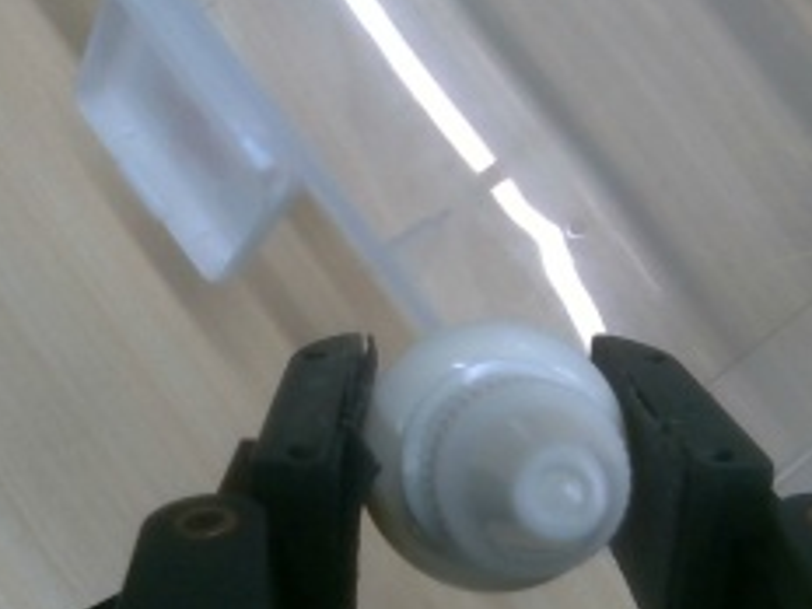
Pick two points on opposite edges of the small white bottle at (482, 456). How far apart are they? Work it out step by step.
True span ≈ 2.7 cm
Endpoints: (376, 456), (624, 456)
Span in pixels = 624 - 376 = 248 px
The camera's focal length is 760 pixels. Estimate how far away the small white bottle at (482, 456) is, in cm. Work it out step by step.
Distance = focal length * true span / span in pixels = 760 * 2.7 / 248 = 8.3 cm
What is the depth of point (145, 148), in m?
0.21
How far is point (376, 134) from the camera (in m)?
0.27
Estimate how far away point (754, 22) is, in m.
0.27
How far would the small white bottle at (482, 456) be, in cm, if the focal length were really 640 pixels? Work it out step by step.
Distance = focal length * true span / span in pixels = 640 * 2.7 / 248 = 7.0 cm
